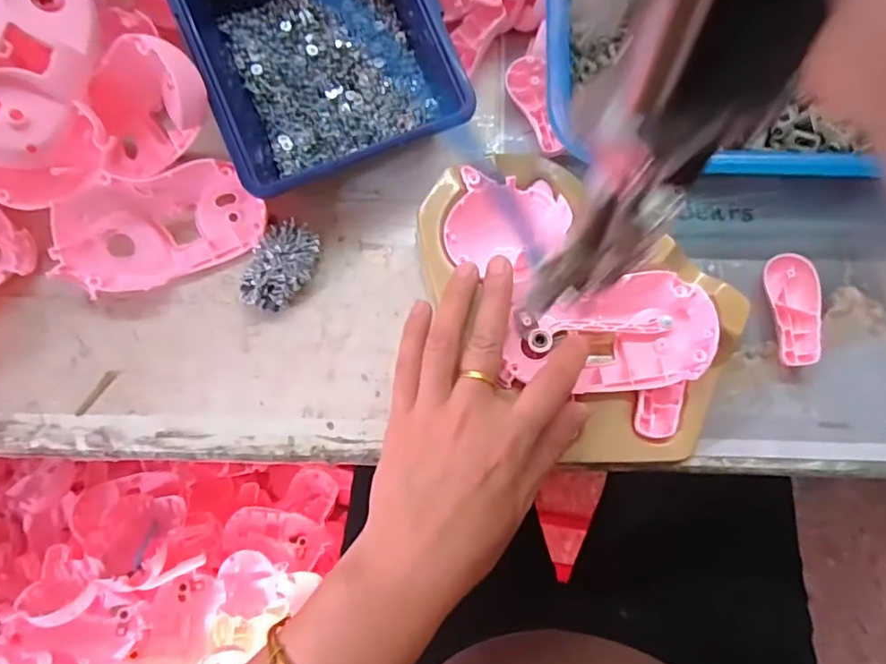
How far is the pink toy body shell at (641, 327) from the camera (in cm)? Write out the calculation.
Opposite edges: (504, 351), (719, 320)
Physical span ≈ 12.0 cm
Span in the image = √((719 - 504)² + (351 - 320)²) = 217 px
Focal length ≈ 570 px
Depth = focal length · physical span / span in the image = 570 · 12.0 / 217 = 31.5 cm
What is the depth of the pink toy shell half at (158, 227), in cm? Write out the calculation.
Opposite edges: (49, 253), (263, 201)
Physical span ≈ 13.5 cm
Span in the image = √((263 - 49)² + (253 - 201)²) = 220 px
Depth = focal length · physical span / span in the image = 570 · 13.5 / 220 = 35.0 cm
